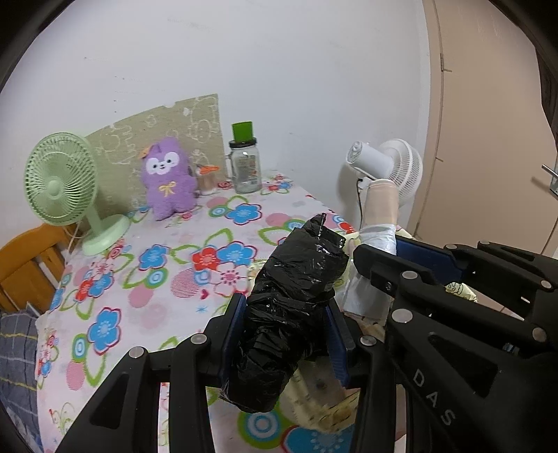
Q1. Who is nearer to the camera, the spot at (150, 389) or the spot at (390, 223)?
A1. spot at (150, 389)

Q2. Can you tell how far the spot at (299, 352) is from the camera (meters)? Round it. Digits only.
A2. 0.09

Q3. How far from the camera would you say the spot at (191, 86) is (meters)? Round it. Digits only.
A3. 0.44

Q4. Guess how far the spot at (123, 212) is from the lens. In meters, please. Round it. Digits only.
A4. 0.54

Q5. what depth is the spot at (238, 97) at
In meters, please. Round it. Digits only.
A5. 0.52

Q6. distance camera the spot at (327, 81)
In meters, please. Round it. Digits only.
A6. 0.58

